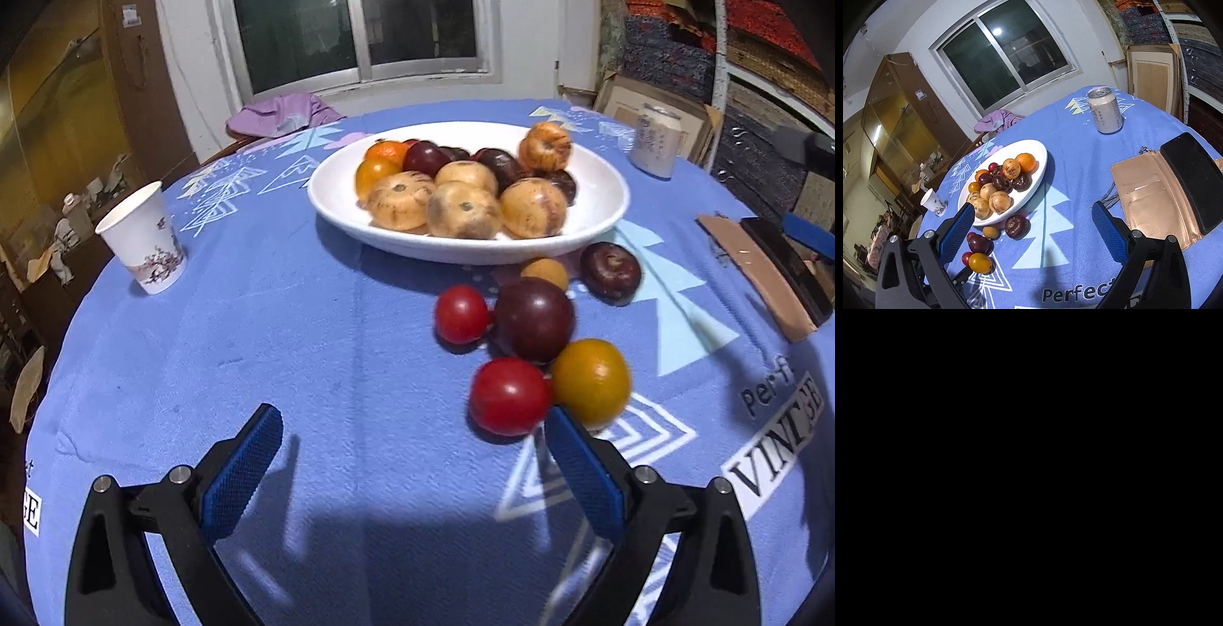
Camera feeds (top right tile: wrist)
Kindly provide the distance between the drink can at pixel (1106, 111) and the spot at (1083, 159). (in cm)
roughly 10.7 cm
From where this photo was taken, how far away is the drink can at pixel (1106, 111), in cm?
It's about 25.4 cm away.
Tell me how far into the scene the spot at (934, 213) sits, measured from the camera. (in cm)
About 44.2 cm from the camera.
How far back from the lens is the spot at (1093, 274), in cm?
Looks like 12.1 cm.
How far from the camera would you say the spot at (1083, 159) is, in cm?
That's 27.5 cm.
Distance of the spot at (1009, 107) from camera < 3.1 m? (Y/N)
Y
